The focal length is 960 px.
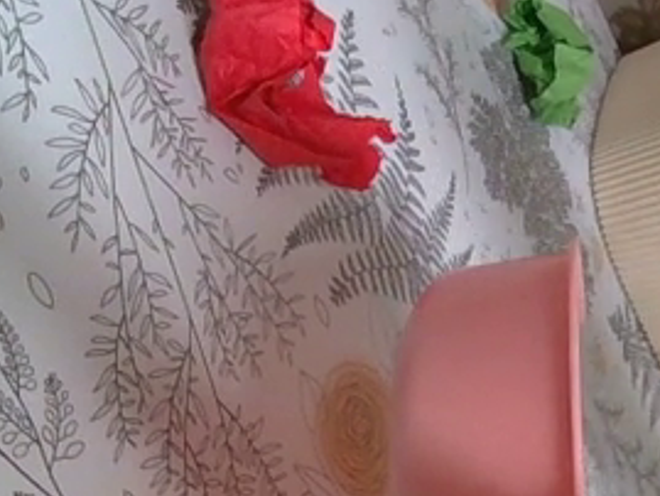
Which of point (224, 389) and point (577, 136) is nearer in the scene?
point (224, 389)

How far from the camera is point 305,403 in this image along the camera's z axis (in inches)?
10.23

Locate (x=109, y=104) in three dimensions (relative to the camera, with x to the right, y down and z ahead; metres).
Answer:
(-0.050, -0.033, 0.231)

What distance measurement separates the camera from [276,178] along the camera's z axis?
10.76 inches

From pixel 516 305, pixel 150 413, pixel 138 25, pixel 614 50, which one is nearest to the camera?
pixel 516 305

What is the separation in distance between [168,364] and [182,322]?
0.037 feet

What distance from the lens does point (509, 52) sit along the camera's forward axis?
1.413 feet

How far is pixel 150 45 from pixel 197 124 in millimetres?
22

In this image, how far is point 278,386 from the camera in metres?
0.253

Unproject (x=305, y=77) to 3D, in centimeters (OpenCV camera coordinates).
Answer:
(-0.6, -4.7, 26.6)

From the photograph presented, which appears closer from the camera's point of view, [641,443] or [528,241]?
[528,241]

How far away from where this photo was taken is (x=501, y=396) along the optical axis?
15.5 cm

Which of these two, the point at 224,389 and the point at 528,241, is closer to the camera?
the point at 224,389

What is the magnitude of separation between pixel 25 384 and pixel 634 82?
1.355 ft

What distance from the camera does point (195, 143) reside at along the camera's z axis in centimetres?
25.0

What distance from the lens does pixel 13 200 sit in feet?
0.671

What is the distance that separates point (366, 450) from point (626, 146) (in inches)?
10.42

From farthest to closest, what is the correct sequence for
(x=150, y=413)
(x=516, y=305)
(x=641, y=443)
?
1. (x=641, y=443)
2. (x=150, y=413)
3. (x=516, y=305)

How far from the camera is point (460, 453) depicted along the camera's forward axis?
156mm

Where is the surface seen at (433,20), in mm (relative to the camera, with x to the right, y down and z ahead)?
(41, -89, 374)

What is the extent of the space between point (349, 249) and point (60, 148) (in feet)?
0.332

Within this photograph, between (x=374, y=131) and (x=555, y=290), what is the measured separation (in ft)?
0.356

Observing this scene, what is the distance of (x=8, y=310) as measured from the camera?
197 millimetres
